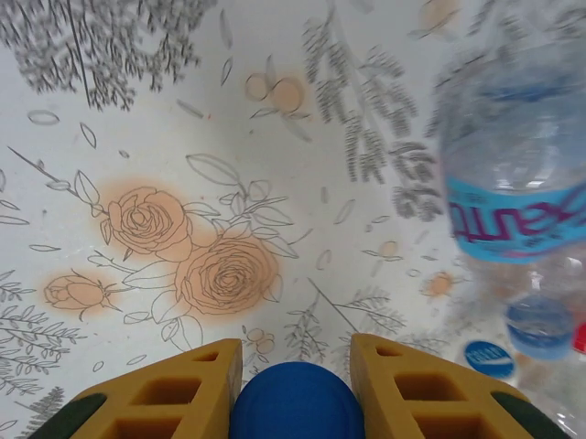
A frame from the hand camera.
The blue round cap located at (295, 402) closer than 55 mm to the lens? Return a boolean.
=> false
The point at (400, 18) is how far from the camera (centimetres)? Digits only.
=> 12.5
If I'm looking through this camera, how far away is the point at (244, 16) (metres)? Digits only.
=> 0.110
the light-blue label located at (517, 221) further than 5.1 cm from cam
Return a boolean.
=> true
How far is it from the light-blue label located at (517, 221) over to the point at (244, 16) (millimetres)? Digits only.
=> 115
